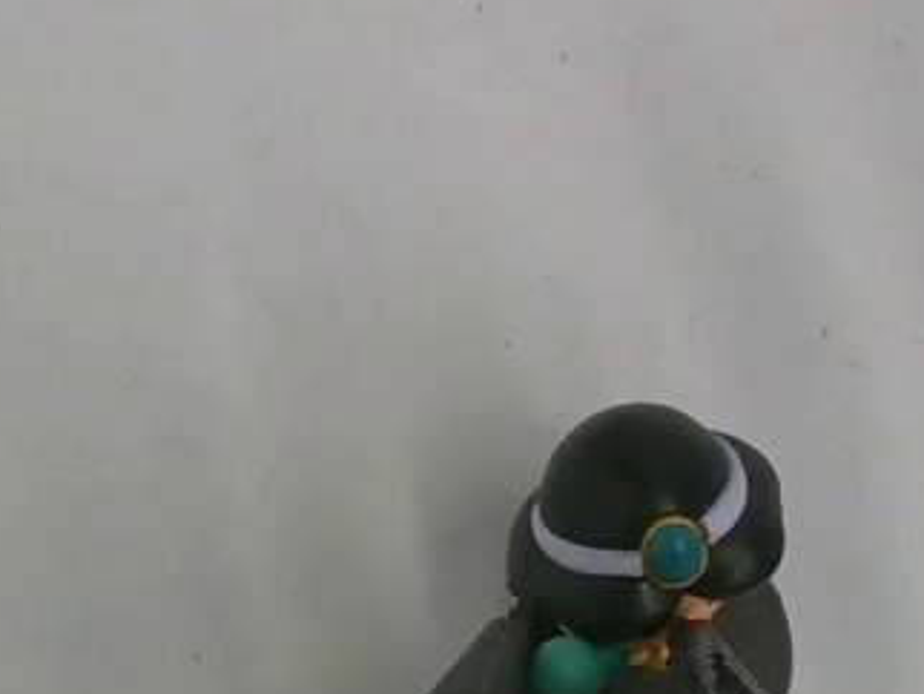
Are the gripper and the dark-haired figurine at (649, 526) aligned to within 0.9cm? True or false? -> False.
